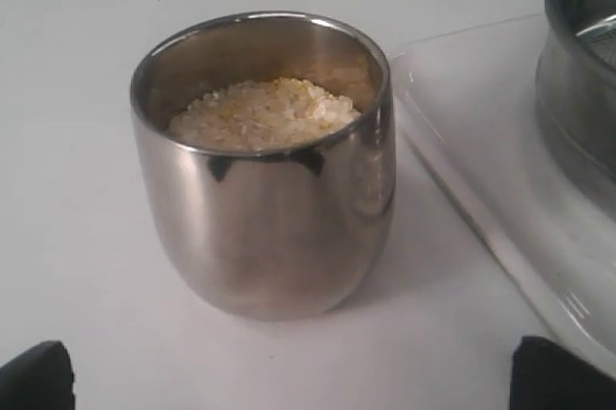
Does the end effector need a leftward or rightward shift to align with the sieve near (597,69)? Right.
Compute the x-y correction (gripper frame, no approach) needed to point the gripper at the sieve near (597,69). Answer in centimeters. Right by 9.9 cm; up by 5.4 cm.
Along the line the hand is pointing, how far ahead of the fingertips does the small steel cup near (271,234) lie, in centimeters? 3.5 cm.
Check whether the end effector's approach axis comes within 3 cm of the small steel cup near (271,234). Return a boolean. True
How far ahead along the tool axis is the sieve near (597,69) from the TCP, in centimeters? 9.1 cm.
